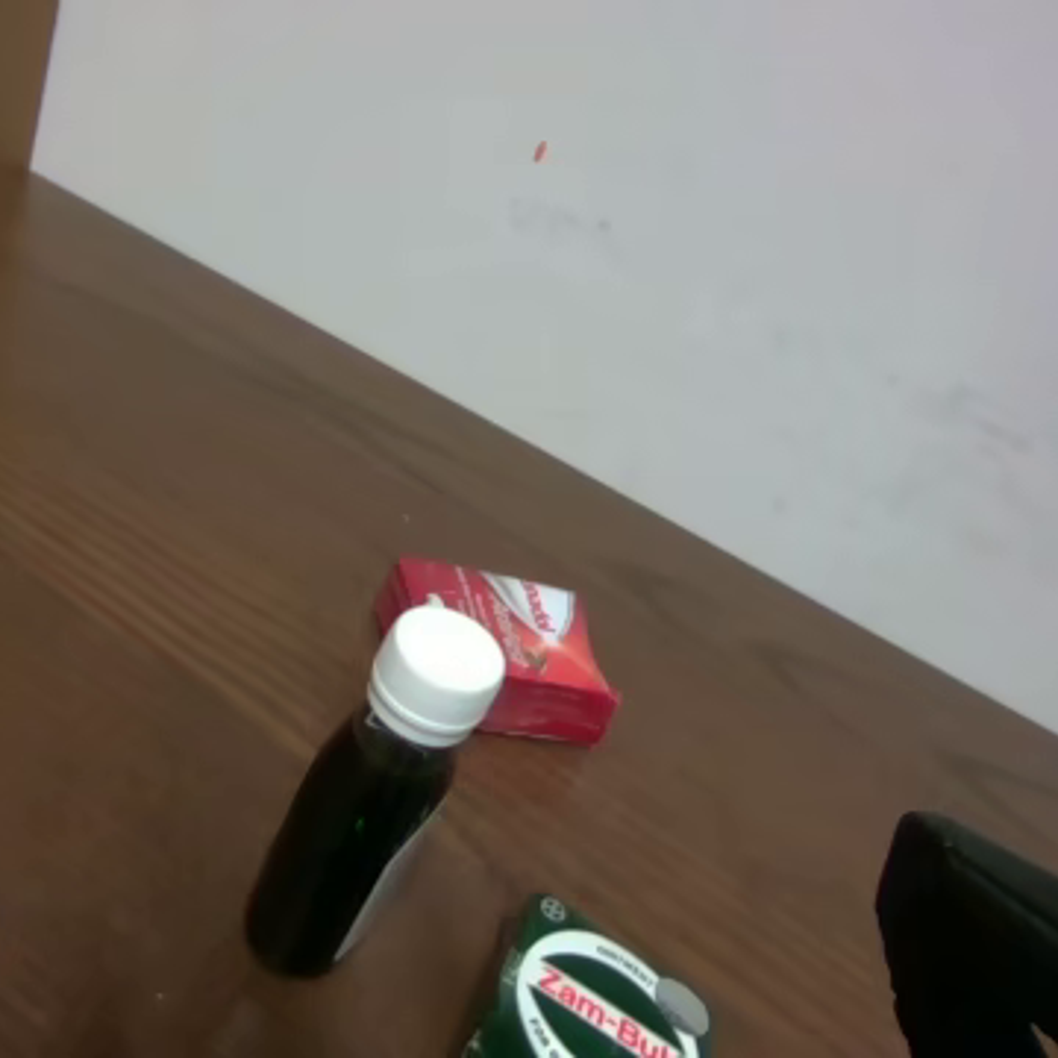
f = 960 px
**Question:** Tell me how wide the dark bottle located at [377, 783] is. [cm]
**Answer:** roughly 3.2 cm

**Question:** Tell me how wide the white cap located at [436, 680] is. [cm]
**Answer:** roughly 2.9 cm

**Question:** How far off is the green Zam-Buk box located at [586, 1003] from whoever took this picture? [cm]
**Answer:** roughly 26.3 cm

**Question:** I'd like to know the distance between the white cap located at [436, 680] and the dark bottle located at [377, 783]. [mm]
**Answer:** roughly 32 mm

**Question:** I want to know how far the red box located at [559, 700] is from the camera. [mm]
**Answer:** roughly 376 mm

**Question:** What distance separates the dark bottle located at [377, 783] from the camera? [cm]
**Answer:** roughly 22.9 cm

